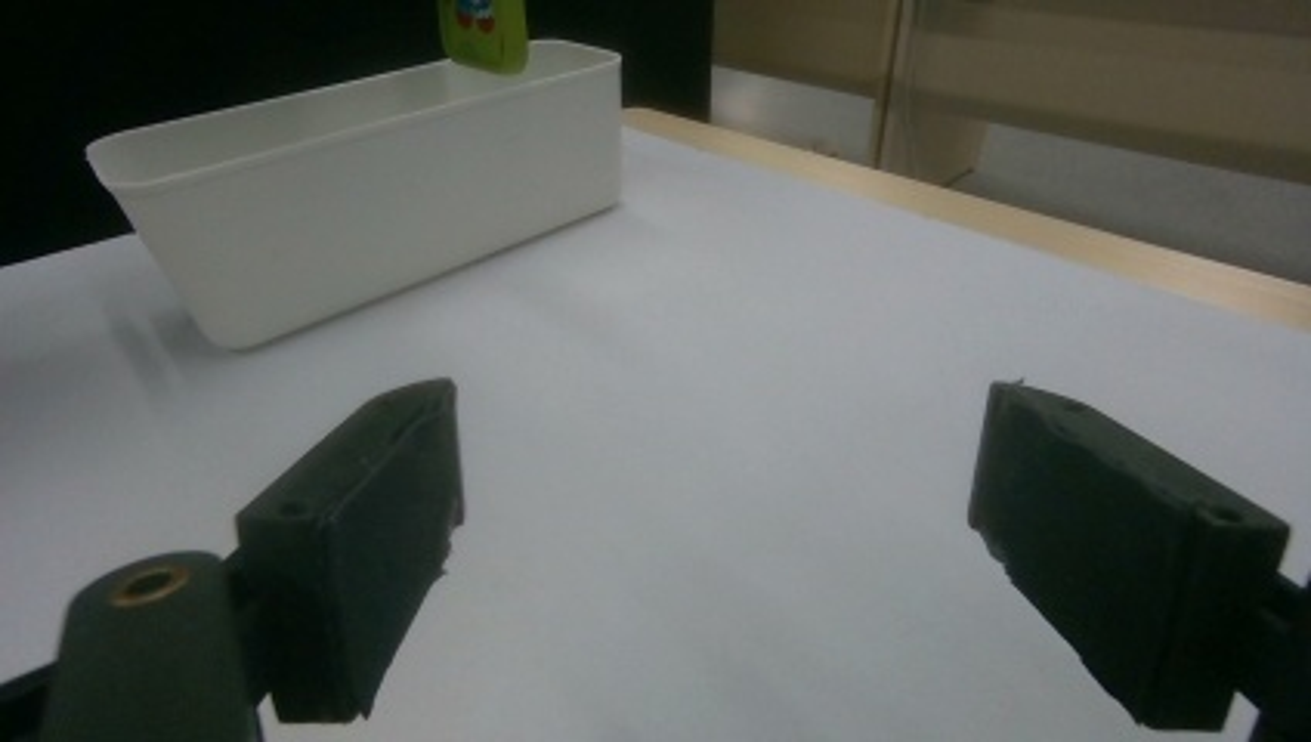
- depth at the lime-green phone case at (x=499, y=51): 36.4 centimetres
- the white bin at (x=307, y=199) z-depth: 32.6 centimetres
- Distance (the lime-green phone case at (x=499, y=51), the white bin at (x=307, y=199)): 12.9 centimetres
